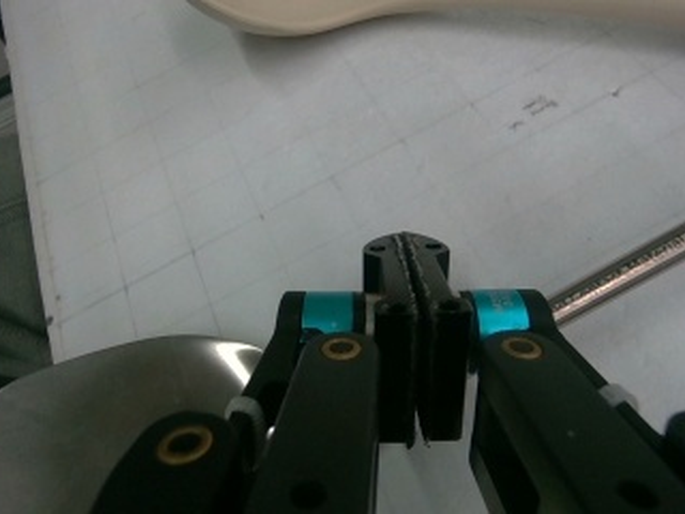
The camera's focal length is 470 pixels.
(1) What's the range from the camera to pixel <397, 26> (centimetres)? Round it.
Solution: Around 16 centimetres.
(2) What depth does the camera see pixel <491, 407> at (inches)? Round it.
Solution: Pixel <491, 407> sits about 3 inches away.
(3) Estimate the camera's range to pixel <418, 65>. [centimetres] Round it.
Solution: Roughly 15 centimetres.
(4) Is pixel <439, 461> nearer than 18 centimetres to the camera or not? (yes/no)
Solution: Yes.
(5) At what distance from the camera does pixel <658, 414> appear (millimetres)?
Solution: Roughly 98 millimetres.
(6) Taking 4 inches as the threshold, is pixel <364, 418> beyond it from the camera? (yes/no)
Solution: No.
